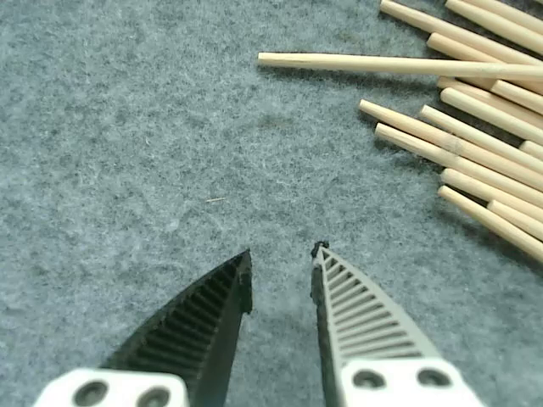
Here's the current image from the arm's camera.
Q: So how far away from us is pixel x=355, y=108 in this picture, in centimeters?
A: 15.0 centimeters
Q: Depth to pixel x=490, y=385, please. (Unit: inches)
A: 5.1 inches
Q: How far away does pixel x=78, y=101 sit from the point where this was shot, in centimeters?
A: 15.7 centimeters
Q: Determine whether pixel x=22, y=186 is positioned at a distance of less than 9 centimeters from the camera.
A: No
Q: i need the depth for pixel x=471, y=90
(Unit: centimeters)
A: 14.4 centimeters
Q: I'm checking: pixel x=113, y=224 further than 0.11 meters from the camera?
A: Yes
